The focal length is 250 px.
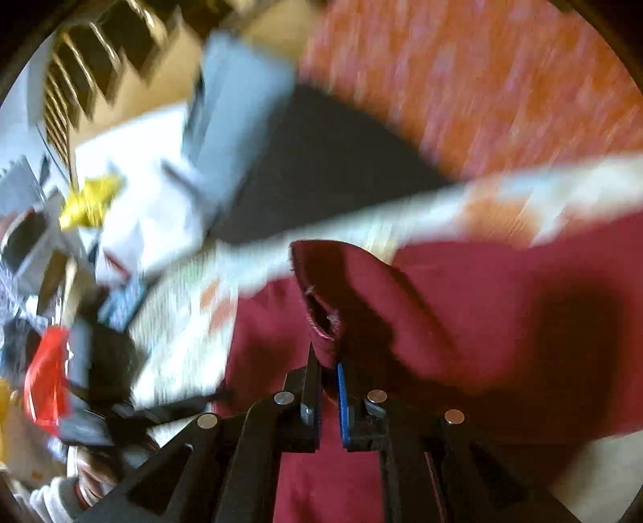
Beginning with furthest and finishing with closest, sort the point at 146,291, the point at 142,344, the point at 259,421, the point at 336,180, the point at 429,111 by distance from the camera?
the point at 146,291
the point at 142,344
the point at 336,180
the point at 429,111
the point at 259,421

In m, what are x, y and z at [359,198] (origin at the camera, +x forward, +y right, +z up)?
(0.375, 0.058, 0.139)

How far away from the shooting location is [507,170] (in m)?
0.239

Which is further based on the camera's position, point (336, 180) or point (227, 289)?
point (227, 289)

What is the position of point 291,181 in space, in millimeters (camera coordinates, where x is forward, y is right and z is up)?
(406, -55, 183)

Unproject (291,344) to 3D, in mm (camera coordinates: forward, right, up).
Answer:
(260, -34, -64)

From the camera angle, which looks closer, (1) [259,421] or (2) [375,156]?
(1) [259,421]

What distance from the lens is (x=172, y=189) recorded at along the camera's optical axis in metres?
0.608

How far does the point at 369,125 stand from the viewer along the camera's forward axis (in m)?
0.277

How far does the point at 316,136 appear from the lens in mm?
321

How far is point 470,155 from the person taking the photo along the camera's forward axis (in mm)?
251

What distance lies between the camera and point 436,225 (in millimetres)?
270

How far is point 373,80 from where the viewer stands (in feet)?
0.730

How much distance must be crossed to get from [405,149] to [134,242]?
73.3cm

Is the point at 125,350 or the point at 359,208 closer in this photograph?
the point at 125,350

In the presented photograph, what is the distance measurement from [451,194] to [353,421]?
1.116ft

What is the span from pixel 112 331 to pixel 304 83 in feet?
1.222

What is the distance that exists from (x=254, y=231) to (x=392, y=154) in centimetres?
36.2

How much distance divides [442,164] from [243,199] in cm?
40.1

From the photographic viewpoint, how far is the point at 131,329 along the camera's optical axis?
1.884ft

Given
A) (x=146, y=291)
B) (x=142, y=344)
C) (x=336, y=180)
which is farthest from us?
(x=146, y=291)

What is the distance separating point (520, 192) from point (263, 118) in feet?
1.385

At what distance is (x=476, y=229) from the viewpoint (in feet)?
0.740
